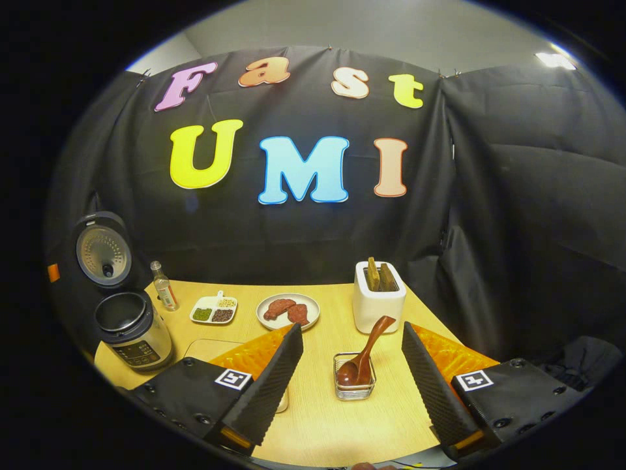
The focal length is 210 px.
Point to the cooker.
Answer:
(132, 332)

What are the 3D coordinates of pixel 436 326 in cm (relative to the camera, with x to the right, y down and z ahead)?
(36.7, 32.3, 50.8)

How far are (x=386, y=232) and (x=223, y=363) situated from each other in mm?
979

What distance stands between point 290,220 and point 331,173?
289mm

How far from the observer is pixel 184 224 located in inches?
32.51

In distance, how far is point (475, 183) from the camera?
787mm

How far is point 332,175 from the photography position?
0.872 meters

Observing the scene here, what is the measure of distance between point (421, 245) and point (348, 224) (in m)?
0.420

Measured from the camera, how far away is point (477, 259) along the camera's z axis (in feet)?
2.593

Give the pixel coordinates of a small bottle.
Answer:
(160, 284)

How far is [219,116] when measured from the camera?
74.5 cm

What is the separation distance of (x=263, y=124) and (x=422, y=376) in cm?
99.6

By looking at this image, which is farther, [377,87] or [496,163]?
[377,87]

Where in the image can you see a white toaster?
(380, 296)

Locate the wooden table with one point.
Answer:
[328,424]

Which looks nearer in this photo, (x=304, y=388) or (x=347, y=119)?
(x=304, y=388)

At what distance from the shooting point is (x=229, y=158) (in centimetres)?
79.3

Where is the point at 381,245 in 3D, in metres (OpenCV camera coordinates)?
(0.331, 0.055, 0.978)

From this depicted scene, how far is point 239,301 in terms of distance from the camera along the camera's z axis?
72.1 centimetres

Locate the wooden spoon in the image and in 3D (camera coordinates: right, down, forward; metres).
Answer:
(364, 356), at (0.087, 0.266, 0.335)

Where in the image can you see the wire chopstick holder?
(354,390)

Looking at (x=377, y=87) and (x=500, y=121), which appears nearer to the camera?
(x=500, y=121)

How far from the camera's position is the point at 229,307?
64.9 cm
